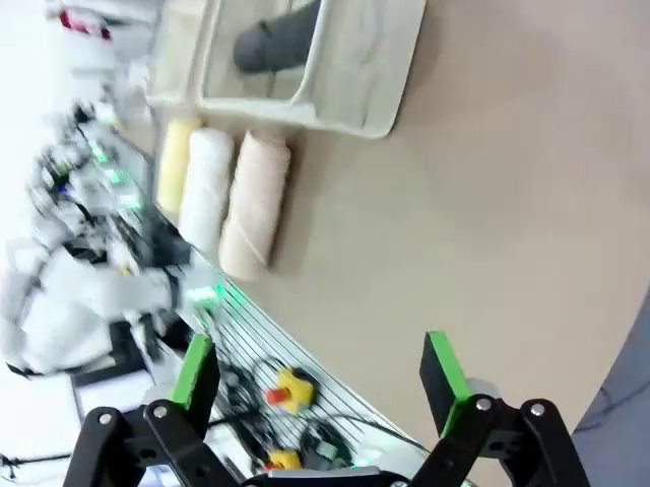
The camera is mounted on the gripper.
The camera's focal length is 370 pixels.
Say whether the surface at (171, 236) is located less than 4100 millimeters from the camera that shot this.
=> Yes
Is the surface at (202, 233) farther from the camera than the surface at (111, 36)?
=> No
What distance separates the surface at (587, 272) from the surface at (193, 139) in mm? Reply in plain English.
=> Straight-line distance, the surface at (587, 272) to the surface at (193, 139): 631 millimeters.
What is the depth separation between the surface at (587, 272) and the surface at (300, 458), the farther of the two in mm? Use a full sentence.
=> The range offset of the surface at (300, 458) beyond the surface at (587, 272) is 544 millimeters.
